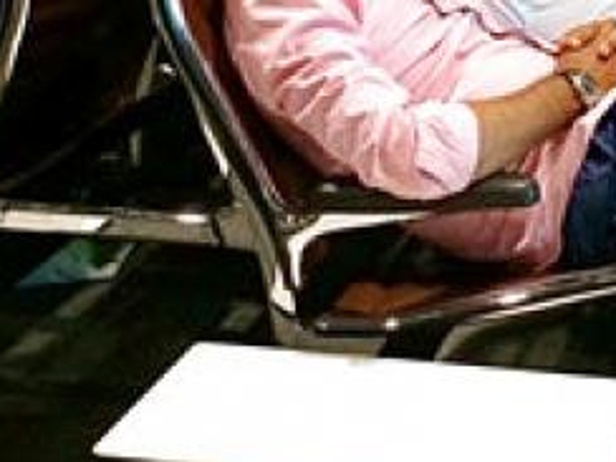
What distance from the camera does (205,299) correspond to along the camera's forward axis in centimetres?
317

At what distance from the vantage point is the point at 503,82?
2316 mm

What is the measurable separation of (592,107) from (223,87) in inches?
18.6

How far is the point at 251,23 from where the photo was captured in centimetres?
221

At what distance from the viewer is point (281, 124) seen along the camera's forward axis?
227 centimetres

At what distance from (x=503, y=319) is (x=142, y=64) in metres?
0.86

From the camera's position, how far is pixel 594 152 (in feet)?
7.52

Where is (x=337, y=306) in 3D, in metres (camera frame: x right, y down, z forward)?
(0.04, 0.10, 2.28)

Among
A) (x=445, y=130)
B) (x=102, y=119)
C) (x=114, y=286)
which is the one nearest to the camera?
(x=445, y=130)

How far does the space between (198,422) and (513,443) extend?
359 mm

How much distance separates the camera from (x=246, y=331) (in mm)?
3026

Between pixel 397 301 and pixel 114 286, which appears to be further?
pixel 114 286

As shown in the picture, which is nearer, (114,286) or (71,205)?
(71,205)

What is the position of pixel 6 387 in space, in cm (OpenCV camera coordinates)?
(-48, 25, 288)

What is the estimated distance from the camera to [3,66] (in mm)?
2284

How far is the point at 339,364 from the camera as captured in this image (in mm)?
2126

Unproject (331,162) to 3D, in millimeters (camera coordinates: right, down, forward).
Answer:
(31, -88, 2275)

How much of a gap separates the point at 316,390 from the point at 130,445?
0.24 m

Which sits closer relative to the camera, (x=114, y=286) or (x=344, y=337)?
(x=344, y=337)

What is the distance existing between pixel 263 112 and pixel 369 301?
279 mm

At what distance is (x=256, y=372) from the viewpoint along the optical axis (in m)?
2.12

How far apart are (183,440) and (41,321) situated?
4.00 ft

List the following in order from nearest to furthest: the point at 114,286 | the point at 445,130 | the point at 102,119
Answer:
1. the point at 445,130
2. the point at 102,119
3. the point at 114,286
